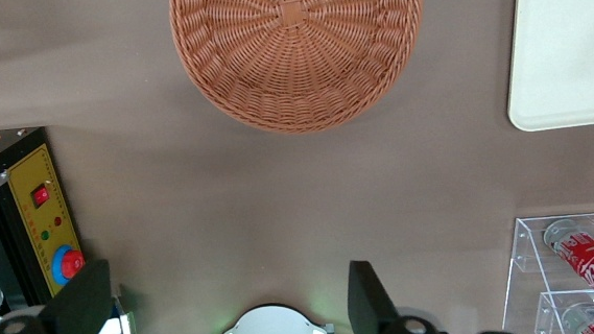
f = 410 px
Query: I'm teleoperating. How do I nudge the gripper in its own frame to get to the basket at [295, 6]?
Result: Should be 56 millimetres right, 156 millimetres up and 376 millimetres forward.
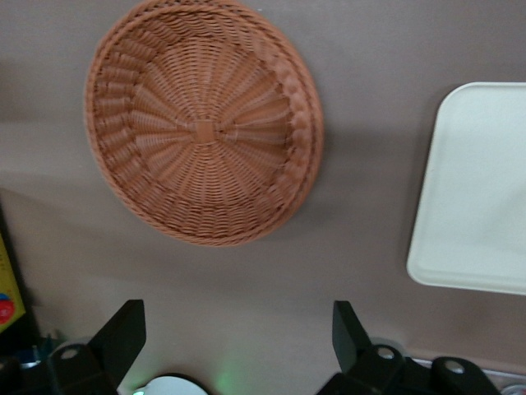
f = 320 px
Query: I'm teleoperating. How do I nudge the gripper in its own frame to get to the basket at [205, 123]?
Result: Should be 62 millimetres left, 111 millimetres up and 266 millimetres forward.
